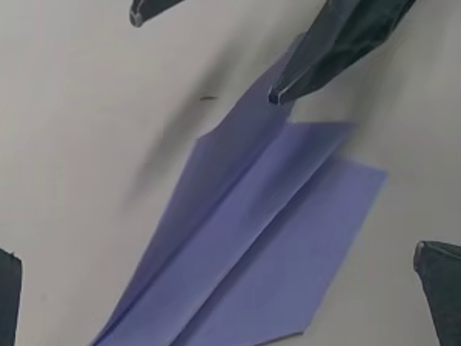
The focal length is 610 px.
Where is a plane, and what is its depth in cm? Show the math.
Position in the image: (242, 243)
Edges: (148, 245), (304, 330)
Span in pixels = sqrt((304 - 148)^2 + (330 - 245)^2) = 178 px
Real span ≈ 5.8 cm
Depth = focal length * real span / span in pixels = 610 * 5.8 / 178 = 19.9 cm
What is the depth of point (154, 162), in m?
0.232
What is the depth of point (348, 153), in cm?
22.2
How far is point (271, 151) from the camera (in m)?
0.226
